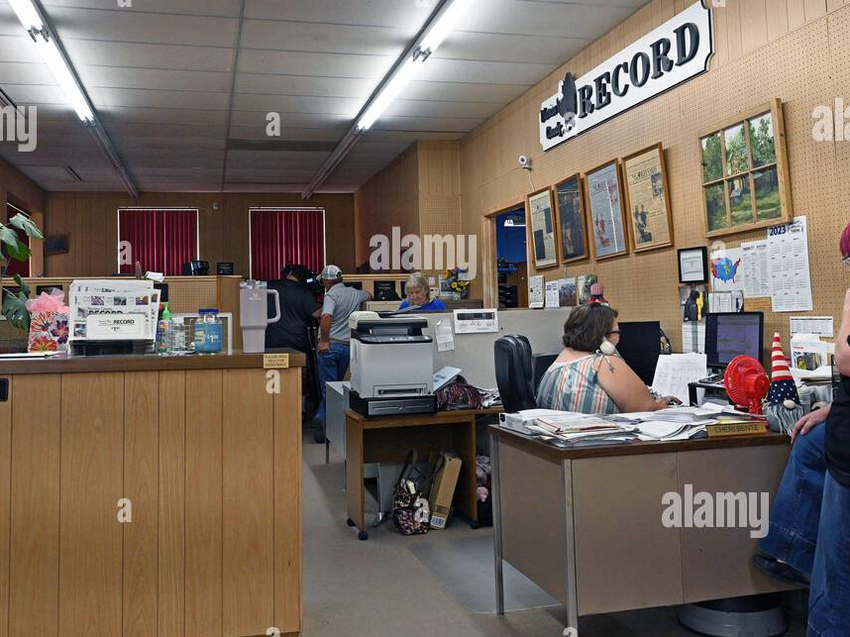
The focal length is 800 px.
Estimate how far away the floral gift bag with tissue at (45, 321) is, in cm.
325.4
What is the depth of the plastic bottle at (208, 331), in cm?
322.7
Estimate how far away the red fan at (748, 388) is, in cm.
323.2
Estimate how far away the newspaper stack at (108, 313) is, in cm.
309.6
